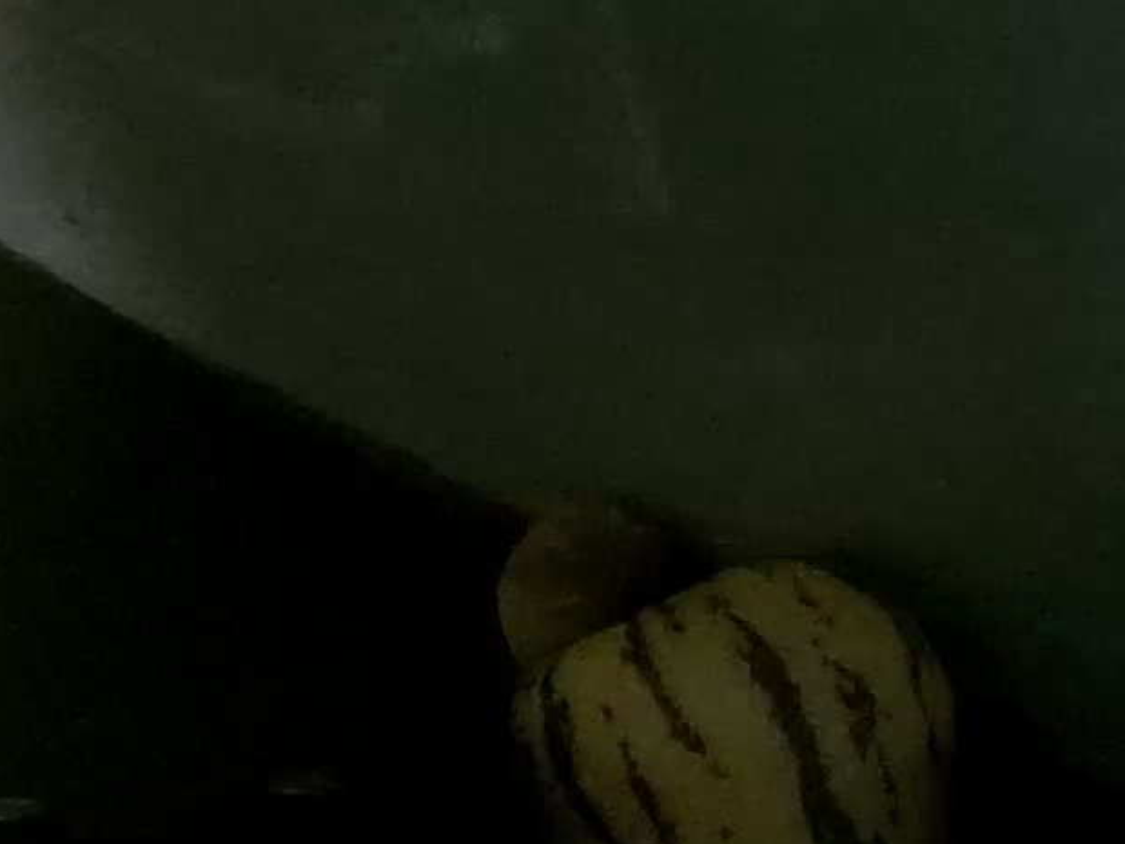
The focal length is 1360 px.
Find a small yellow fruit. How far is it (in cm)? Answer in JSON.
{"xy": [570, 581], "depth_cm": 18.6}
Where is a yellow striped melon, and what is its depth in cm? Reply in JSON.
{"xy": [743, 772], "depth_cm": 12.5}
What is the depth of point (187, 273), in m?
0.237
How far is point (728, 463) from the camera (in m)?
0.174
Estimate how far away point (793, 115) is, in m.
0.119
